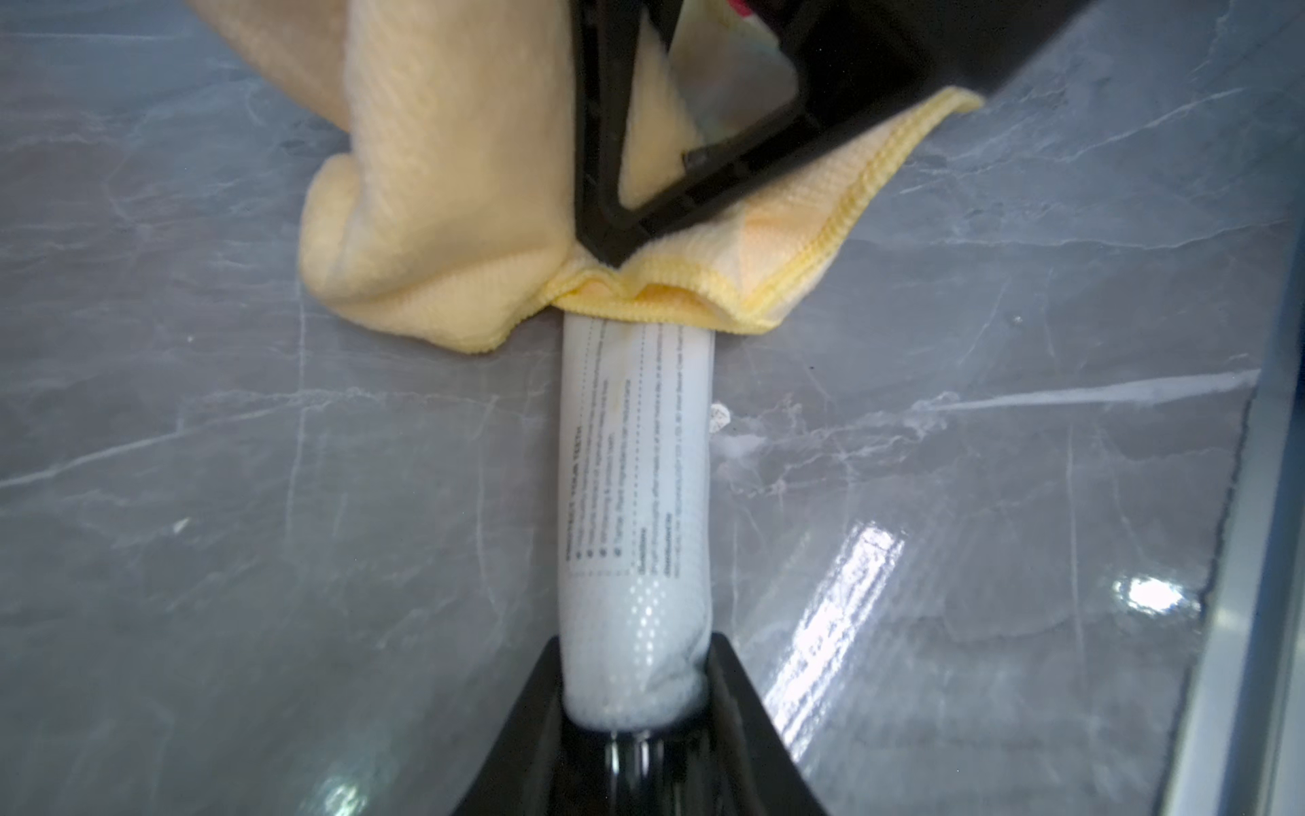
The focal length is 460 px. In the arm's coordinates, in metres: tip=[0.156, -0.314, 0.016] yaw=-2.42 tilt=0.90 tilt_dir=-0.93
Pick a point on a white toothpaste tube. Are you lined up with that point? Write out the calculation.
White toothpaste tube: at (636, 480)
Where the gripper would land if lowered vertically: (639, 659)
Gap right in the image: about -0.002 m
Gap up in the image: about 0.031 m
Image right, in the arm's axes = (cos(yaw), sin(yaw)) = (cos(-2.42), sin(-2.42)) = (-0.751, -0.661)
Image up, in the arm's axes = (-sin(yaw), cos(yaw)) = (0.661, -0.751)
Move = gap right * image right + gap up * image up = -0.002 * (-0.751, -0.661) + 0.031 * (0.661, -0.751) = (0.022, -0.022) m
Goal = tip + move = (0.156, -0.314) + (0.022, -0.022) = (0.178, -0.336) m
Length of the move = sqrt(0.022^2 + (-0.022)^2) = 0.031 m
Lined up (within 0.02 m)? 0.031 >= 0.02, so no
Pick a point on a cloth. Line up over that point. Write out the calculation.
Cloth: at (437, 177)
Where the gripper would land if lowered vertically: (639, 659)
Gap right in the image: about -0.039 m
Gap up in the image: about 0.073 m
Image right, in the arm's axes = (cos(yaw), sin(yaw)) = (cos(-2.42), sin(-2.42)) = (-0.751, -0.661)
Image up, in the arm's axes = (-sin(yaw), cos(yaw)) = (0.661, -0.751)
Move = gap right * image right + gap up * image up = -0.039 * (-0.751, -0.661) + 0.073 * (0.661, -0.751) = (0.078, -0.029) m
Goal = tip + move = (0.156, -0.314) + (0.078, -0.029) = (0.234, -0.343) m
Length of the move = sqrt(0.078^2 + (-0.029)^2) = 0.083 m
Lined up to begin with (within 0.02 m)? 0.083 >= 0.02, so no
